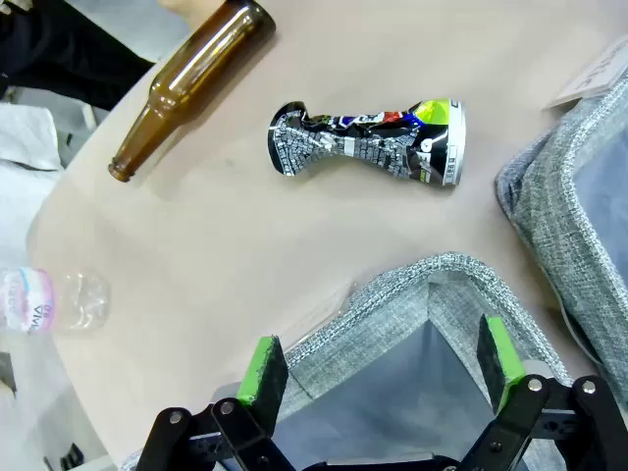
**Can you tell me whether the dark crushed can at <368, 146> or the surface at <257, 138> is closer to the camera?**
dark crushed can at <368, 146>

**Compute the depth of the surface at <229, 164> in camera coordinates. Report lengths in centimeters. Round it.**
29

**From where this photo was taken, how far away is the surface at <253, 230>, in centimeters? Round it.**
28

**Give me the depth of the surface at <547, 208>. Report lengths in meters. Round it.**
0.15

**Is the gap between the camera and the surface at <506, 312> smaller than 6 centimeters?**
Nope

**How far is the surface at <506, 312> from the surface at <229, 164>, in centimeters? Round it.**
24

